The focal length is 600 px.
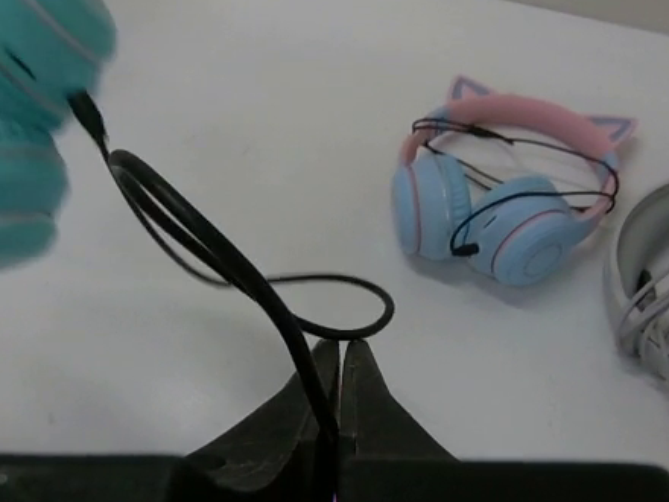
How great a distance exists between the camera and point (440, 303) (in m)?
0.47

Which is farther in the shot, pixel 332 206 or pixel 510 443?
pixel 332 206

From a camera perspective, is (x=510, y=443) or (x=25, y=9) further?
(x=510, y=443)

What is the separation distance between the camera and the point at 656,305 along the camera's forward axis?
0.39 m

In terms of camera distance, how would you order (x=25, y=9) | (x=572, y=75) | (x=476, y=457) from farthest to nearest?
(x=572, y=75)
(x=476, y=457)
(x=25, y=9)

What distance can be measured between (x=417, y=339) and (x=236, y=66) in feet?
1.29

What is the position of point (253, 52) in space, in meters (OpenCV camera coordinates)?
(-0.091, -0.222, 0.685)

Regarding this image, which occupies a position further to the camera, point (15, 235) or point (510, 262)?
point (510, 262)

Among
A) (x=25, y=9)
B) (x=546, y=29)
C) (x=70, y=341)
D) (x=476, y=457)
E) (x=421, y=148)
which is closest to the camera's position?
(x=25, y=9)

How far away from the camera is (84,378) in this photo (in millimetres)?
479

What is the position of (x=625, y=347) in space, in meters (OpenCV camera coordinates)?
(0.199, 0.066, 0.395)

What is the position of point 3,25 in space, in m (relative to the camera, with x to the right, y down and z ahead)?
(-0.113, -0.077, 0.211)

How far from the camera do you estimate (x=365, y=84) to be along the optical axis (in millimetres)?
626

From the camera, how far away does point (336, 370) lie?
0.389 feet

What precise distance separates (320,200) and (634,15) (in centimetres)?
38.2

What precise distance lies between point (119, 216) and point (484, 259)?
1.132ft

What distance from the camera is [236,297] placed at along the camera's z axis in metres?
0.50

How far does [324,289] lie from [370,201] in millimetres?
97

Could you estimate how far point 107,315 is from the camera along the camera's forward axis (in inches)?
20.10

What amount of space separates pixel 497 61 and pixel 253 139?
26.3cm

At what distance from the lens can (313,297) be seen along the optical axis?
488 millimetres

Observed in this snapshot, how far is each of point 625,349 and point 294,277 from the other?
26.0 cm

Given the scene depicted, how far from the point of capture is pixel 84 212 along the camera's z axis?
0.58 m
